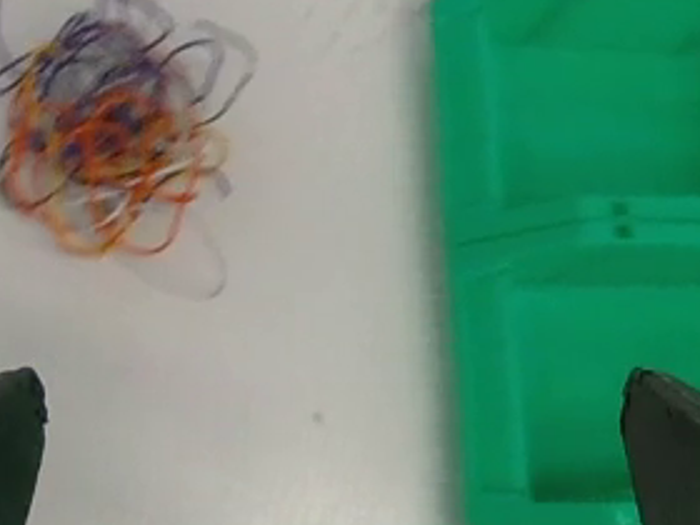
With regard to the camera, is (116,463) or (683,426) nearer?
(683,426)

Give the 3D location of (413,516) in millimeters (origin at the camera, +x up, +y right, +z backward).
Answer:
(-114, 27, -433)

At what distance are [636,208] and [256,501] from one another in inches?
7.94

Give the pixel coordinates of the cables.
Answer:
[103,138]

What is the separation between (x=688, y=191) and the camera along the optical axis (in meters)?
0.494

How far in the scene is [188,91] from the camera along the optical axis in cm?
45.2

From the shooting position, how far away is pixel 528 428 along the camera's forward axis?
448 millimetres

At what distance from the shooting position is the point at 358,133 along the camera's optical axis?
18.42 inches

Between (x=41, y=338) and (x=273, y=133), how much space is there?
140mm

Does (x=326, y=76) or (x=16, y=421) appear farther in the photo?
(x=326, y=76)

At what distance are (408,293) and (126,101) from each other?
0.155 meters

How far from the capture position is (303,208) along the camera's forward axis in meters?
0.453

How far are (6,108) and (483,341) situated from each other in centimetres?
23.4

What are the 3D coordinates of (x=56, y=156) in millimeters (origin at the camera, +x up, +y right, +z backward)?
(45, -129, -423)

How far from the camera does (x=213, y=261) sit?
17.22 inches

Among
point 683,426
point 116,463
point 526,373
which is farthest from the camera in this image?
point 526,373

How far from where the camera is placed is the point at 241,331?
0.433 m

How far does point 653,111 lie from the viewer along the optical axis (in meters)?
0.498
